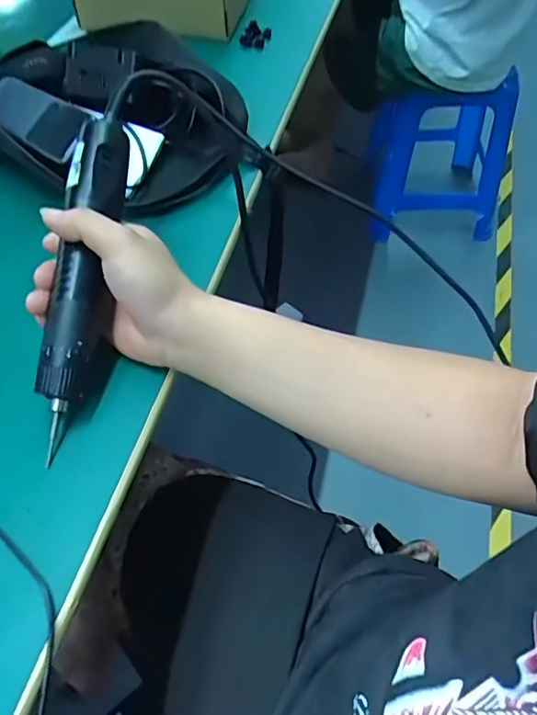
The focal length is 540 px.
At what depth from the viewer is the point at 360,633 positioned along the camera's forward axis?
37.2 cm

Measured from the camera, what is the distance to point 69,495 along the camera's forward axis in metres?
0.349

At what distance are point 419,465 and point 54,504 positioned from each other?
0.803 ft

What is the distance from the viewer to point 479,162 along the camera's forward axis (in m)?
1.684

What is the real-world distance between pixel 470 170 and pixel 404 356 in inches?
61.83

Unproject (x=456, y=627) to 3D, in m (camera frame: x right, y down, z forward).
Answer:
(0.096, 0.138, 0.279)

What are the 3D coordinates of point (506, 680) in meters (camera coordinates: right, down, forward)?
(0.109, 0.149, 0.251)

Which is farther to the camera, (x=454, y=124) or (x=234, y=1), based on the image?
(x=454, y=124)

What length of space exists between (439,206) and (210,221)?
1.031 metres

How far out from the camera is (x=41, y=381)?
13.92 inches

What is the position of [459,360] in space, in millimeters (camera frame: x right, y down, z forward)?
(135, 2, 386)

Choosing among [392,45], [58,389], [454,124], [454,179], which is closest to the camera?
[58,389]

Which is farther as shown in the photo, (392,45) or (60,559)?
(392,45)

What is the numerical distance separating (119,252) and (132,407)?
109mm

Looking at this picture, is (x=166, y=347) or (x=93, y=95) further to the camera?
(x=93, y=95)

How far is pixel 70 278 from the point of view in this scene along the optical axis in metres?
0.364

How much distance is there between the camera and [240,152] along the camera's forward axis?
0.532 meters

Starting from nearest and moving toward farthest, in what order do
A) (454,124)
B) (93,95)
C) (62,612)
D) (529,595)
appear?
1. (529,595)
2. (62,612)
3. (93,95)
4. (454,124)

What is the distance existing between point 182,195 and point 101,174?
0.401ft

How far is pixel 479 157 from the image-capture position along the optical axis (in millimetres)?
1667

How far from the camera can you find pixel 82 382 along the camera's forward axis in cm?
36.1

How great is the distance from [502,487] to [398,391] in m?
0.099

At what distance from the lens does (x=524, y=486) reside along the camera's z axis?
364 mm
